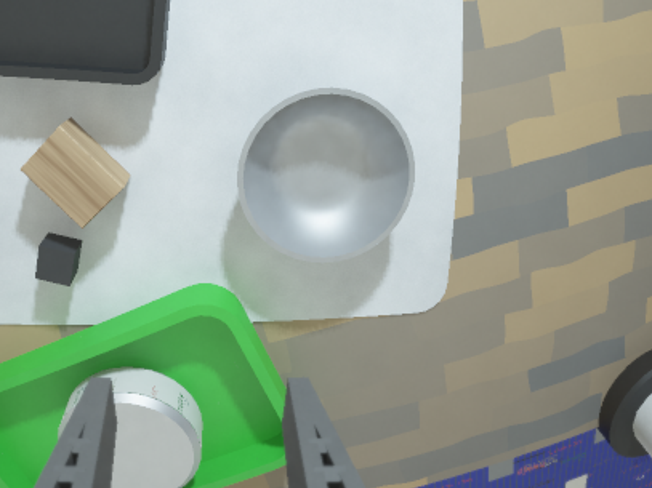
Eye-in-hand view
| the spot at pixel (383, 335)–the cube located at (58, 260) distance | 193 mm |
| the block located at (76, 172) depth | 281 mm |
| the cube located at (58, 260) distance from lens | 301 mm |
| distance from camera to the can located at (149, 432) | 328 mm |
